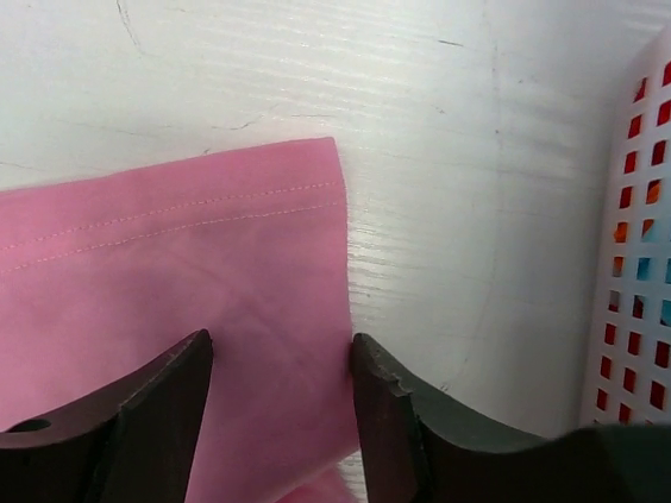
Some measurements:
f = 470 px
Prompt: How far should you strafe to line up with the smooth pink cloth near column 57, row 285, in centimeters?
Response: left: 7 cm

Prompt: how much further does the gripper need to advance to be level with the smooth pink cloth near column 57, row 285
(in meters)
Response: about 0.01 m

